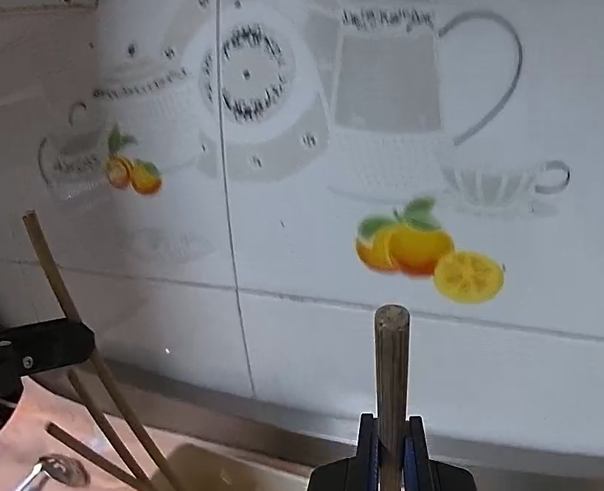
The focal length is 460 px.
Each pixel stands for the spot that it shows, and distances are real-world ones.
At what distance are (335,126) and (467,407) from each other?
226 mm

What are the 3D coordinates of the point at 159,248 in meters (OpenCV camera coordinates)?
(-0.122, 0.000, 0.378)

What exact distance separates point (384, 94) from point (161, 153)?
17.8 centimetres

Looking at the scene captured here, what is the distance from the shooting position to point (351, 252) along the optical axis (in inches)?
12.14

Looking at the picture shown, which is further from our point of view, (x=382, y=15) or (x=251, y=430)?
(x=251, y=430)

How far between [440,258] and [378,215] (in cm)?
4.8

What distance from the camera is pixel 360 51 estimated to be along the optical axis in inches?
10.16

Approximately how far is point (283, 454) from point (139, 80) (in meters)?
0.335

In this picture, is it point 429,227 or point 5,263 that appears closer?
point 429,227

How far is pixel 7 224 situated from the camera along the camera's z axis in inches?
18.60

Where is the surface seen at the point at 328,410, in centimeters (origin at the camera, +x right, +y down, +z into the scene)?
(2.0, 13.9, 36.9)

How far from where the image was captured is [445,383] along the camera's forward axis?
0.315 metres

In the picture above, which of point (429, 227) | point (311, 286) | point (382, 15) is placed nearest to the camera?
point (382, 15)

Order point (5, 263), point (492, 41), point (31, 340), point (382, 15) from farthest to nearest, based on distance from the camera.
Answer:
point (5, 263)
point (382, 15)
point (492, 41)
point (31, 340)

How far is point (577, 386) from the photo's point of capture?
271 mm

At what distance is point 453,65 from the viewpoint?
239mm

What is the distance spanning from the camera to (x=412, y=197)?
0.277 metres

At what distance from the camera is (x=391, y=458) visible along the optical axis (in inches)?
4.08

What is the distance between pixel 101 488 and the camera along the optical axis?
41.9 centimetres

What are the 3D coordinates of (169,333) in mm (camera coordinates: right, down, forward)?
(-128, 79, 414)

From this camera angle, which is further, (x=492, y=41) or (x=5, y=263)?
(x=5, y=263)

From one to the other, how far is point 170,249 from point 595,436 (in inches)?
14.92

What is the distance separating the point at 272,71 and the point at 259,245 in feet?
0.410
